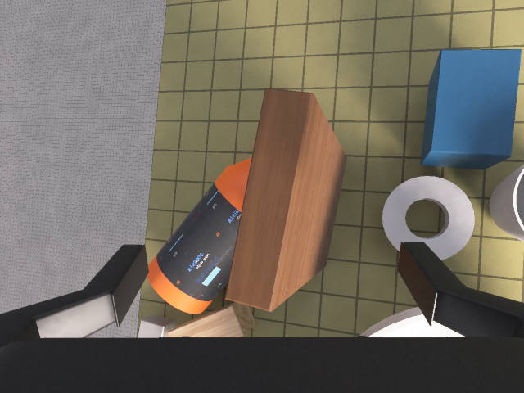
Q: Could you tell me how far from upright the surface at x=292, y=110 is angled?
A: 90 degrees
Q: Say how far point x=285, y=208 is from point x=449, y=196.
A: 188mm
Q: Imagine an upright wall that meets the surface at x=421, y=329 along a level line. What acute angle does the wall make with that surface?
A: 43 degrees
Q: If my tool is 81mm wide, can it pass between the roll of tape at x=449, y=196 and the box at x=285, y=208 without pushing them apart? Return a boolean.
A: false
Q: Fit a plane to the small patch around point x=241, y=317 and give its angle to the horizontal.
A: 89 degrees
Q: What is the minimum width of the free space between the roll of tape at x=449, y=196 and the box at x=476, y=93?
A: 11mm
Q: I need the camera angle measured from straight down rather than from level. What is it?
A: 17 degrees
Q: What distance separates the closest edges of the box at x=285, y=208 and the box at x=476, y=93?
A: 61mm
